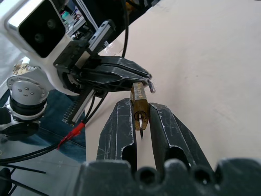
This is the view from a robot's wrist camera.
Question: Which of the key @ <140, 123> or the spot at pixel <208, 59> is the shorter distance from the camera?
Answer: key @ <140, 123>

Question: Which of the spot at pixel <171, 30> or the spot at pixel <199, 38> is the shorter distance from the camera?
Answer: spot at pixel <199, 38>

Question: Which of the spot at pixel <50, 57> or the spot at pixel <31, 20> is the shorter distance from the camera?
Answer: spot at pixel <31, 20>

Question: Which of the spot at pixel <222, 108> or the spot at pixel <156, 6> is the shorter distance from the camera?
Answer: spot at pixel <222, 108>

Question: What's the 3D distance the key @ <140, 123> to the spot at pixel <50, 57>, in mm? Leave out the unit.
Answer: 113

